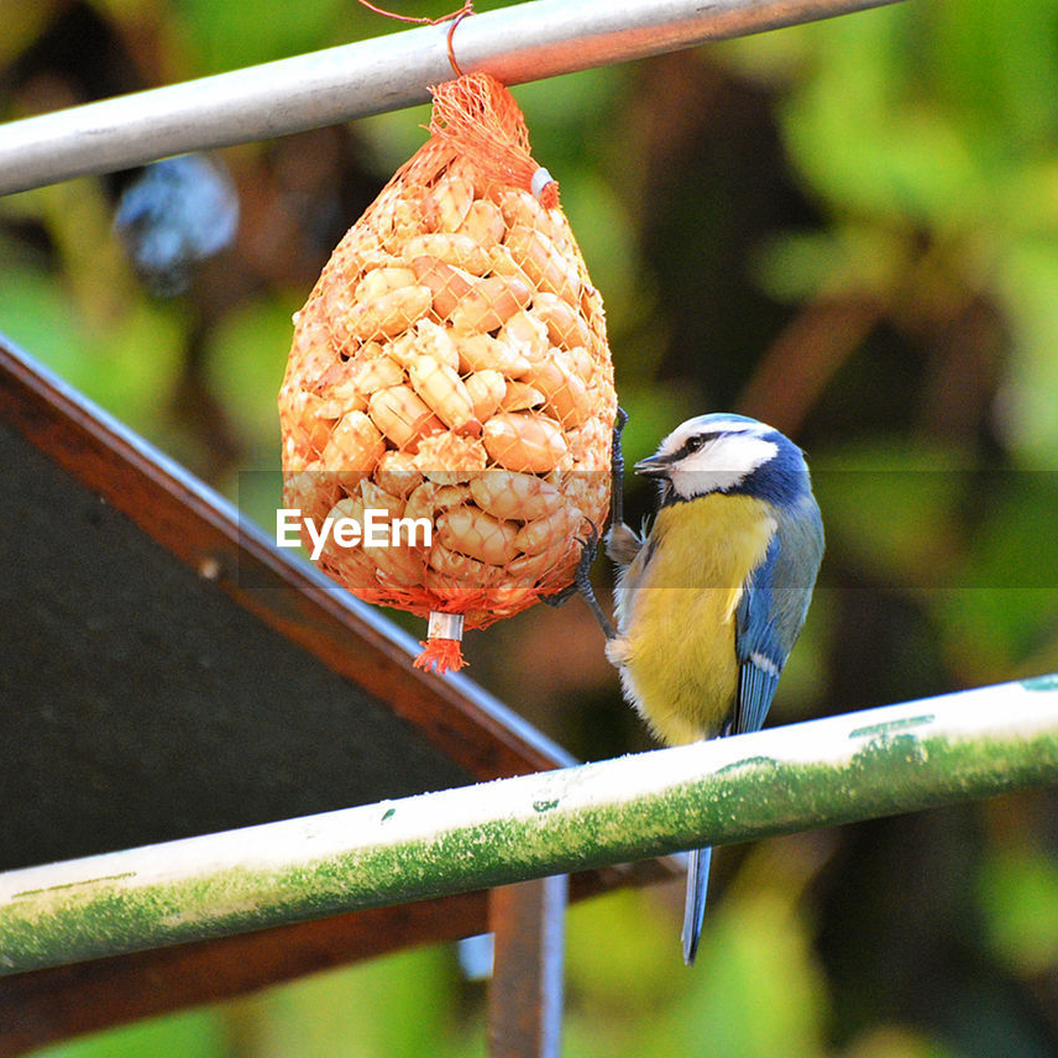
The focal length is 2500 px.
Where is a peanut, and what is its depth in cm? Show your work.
Location: (514, 496)
Edges: (470, 487), (560, 503)
Apparent span = √((560 - 470)² + (503 - 487)²) = 91 px
Real span ≈ 1.7 cm
Depth = focal length × real span / apparent span = 2500 × 1.7 / 91 = 46.7 cm
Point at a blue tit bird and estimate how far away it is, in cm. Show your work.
Location: (713, 590)
Edges: (685, 960), (733, 414)
Apparent span = √((733 - 685)² + (960 - 414)²) = 548 px
Real span ≈ 13.4 cm
Depth = focal length × real span / apparent span = 2500 × 13.4 / 548 = 61.1 cm
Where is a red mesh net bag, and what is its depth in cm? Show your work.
Location: (454, 383)
Edges: (435, 668), (473, 74)
Apparent span = √((473 - 435)² + (668 - 74)²) = 595 px
Real span ≈ 11.0 cm
Depth = focal length × real span / apparent span = 2500 × 11.0 / 595 = 46.2 cm
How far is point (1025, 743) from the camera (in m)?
0.38
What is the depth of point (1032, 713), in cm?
37.8
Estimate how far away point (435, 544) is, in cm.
45.9
